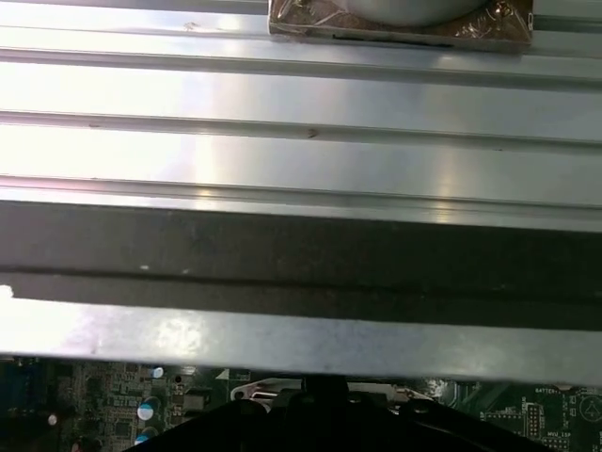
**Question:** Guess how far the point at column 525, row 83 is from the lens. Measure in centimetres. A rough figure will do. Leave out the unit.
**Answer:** 23

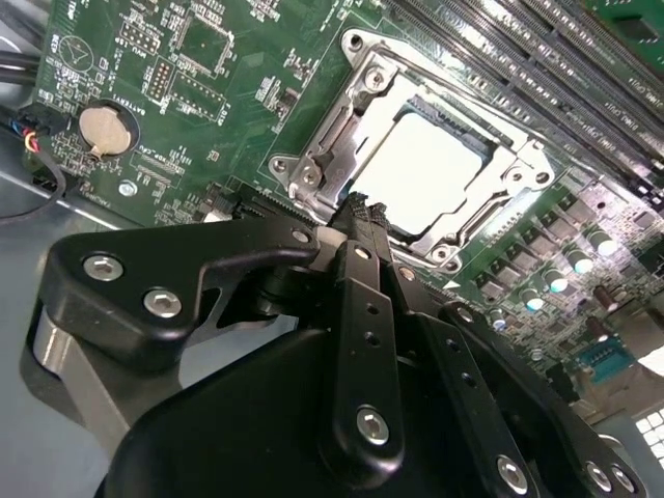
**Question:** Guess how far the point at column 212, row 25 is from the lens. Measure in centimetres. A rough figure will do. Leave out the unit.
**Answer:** 14

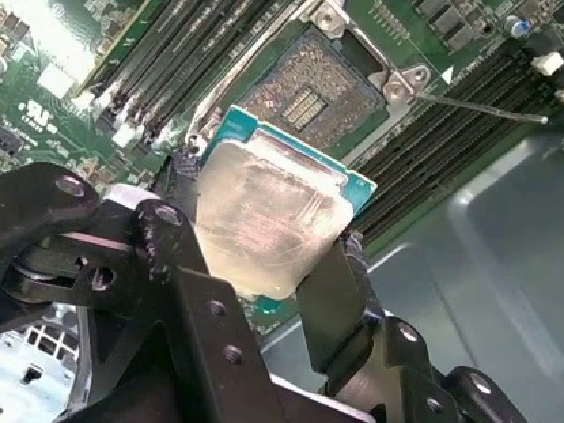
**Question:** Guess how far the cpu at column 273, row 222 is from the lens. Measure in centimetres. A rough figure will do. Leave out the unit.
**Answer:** 15

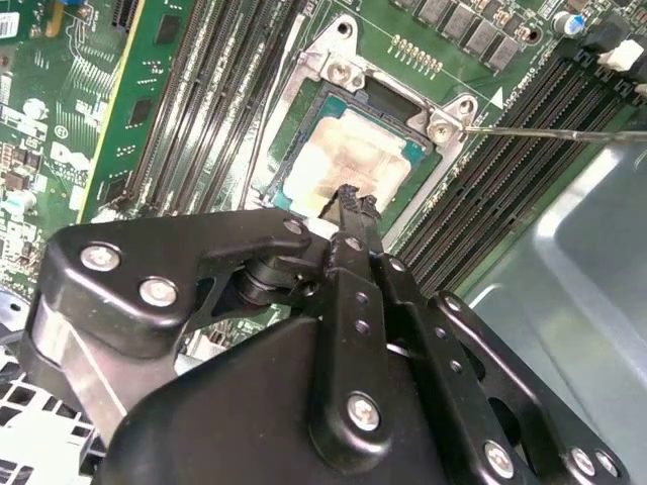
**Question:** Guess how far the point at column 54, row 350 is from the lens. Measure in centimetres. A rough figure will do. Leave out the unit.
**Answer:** 7

